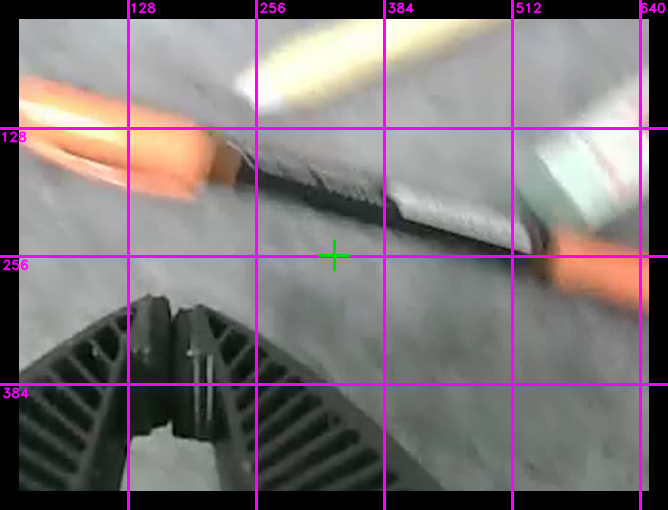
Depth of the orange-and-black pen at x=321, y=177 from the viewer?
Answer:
The camera sees the orange-and-black pen at x=321, y=177 at a depth of 7.3 in.
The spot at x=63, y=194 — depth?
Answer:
The spot at x=63, y=194 is at a depth of 7.0 in.
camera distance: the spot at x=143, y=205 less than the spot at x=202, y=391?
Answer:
nope
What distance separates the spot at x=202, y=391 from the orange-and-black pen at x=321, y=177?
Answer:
Measured in 3D, the distance from the spot at x=202, y=391 to the orange-and-black pen at x=321, y=177 is 3.0 in.
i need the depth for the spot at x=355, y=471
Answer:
In camera coordinates, the spot at x=355, y=471 has a depth of 4.0 in.
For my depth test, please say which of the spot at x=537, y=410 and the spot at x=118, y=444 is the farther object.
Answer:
Between the spot at x=537, y=410 and the spot at x=118, y=444, the more distant from the lens is the spot at x=537, y=410.
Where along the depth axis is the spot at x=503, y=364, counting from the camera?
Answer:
The estimated depth of the spot at x=503, y=364 from the camera is 7.2 in.
